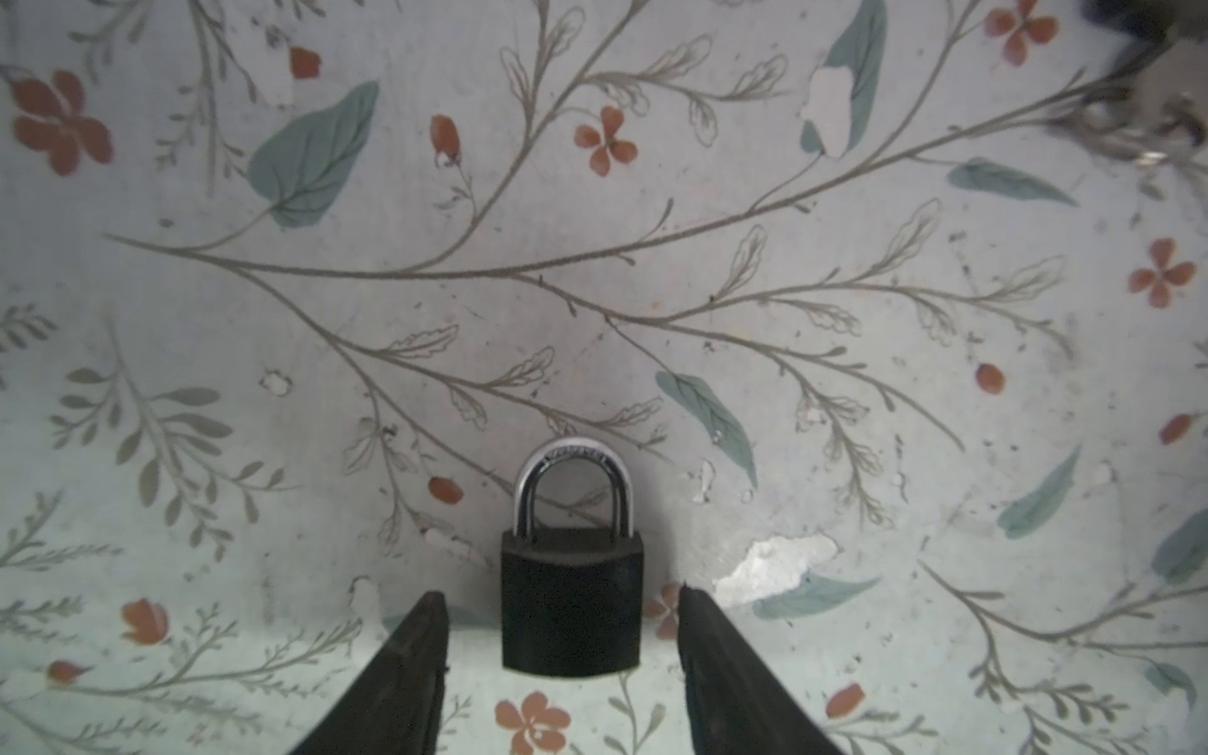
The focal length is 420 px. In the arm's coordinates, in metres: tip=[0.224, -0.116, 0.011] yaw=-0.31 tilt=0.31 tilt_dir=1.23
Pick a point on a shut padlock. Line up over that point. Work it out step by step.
Shut padlock: pixel (570, 601)
Where the gripper would land: (565, 617)
Offset right in the image: about 0.000 m
Offset up in the image: about 0.005 m
Image right, in the arm's axes = (cos(yaw), sin(yaw)) = (cos(-0.31), sin(-0.31)) = (0.952, -0.305)
Image up, in the arm's axes = (-sin(yaw), cos(yaw)) = (0.305, 0.952)
Move = offset right * image right + offset up * image up = 0.000 * (0.952, -0.305) + 0.005 * (0.305, 0.952) = (0.002, 0.005) m
New position = tip + move = (0.224, -0.116) + (0.002, 0.005) = (0.226, -0.111) m
Distance to move = sqrt(0.002^2 + 0.005^2) = 0.005 m
Lined up already (within 0.02 m)? 0.005 < 0.02, so yes
